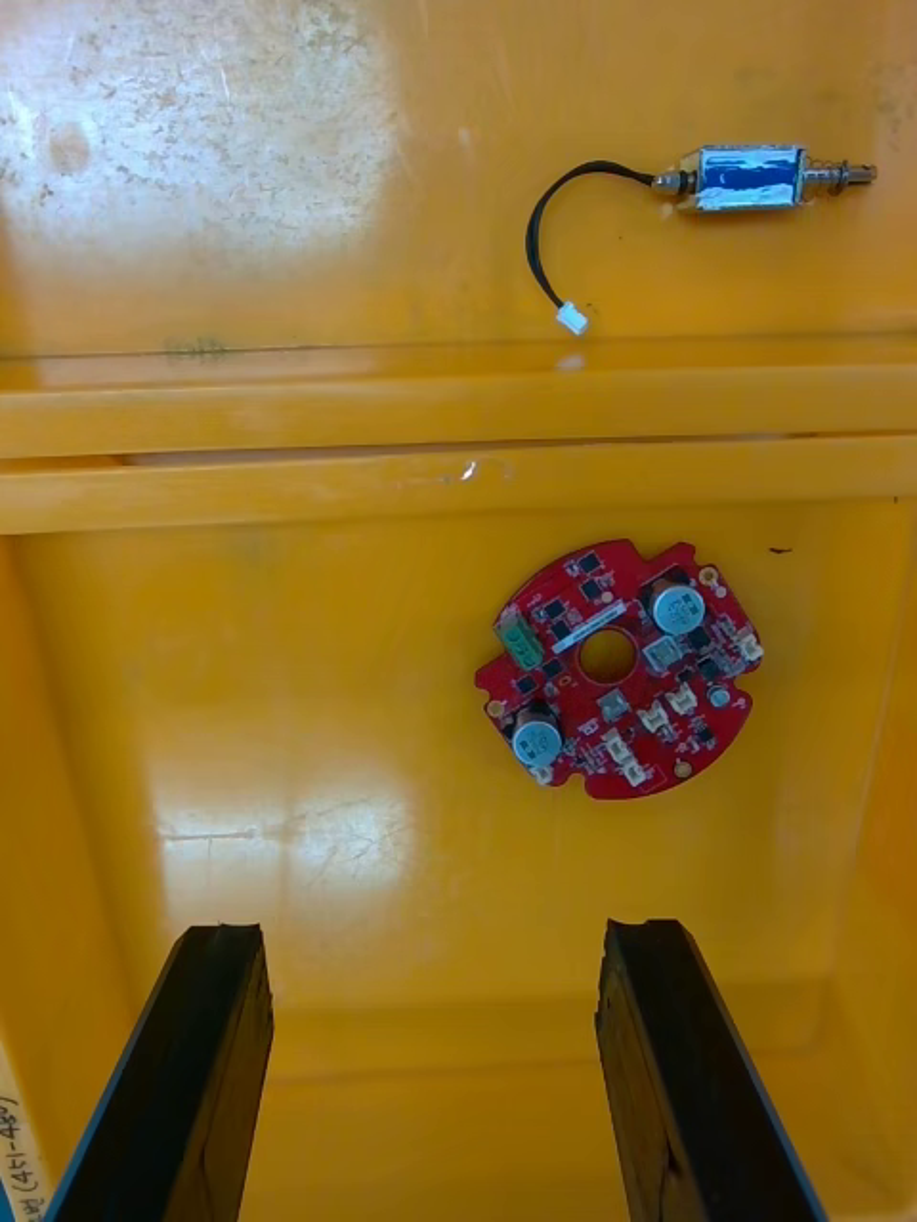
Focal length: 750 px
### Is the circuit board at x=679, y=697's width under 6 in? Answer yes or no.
Yes

